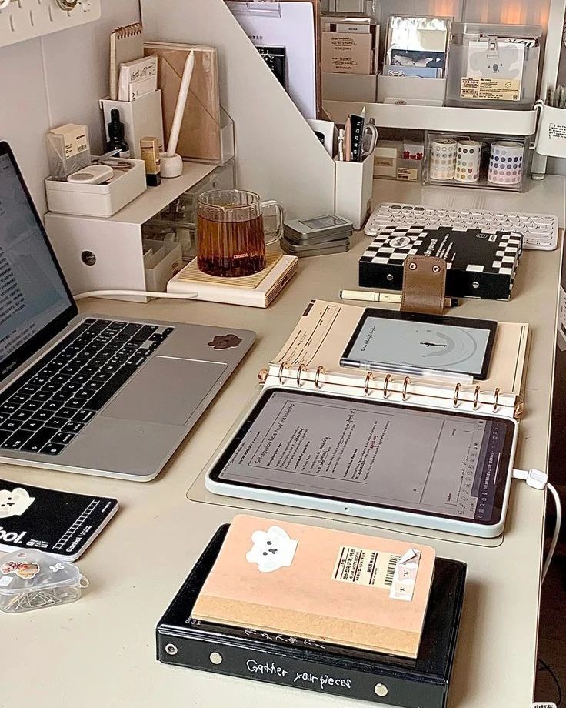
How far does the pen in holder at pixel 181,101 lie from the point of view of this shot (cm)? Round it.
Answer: 167 centimetres
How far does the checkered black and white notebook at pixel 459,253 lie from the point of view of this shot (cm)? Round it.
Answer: 155 centimetres
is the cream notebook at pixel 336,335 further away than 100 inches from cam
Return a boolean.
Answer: false
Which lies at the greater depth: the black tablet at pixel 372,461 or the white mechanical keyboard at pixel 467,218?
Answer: the white mechanical keyboard
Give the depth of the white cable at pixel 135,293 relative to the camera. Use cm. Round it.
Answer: 151 centimetres
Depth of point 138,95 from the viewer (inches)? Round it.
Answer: 65 inches
